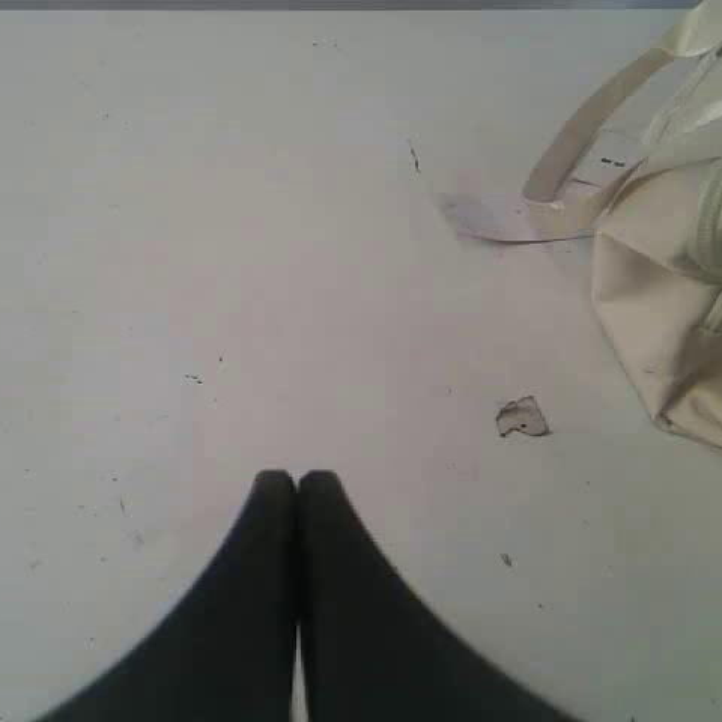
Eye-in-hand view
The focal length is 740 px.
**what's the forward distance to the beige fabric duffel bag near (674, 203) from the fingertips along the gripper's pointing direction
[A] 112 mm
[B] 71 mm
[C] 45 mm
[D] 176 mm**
D

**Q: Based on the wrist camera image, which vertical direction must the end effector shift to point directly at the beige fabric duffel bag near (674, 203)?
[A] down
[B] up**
B

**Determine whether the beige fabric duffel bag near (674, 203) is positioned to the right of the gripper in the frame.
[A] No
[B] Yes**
B

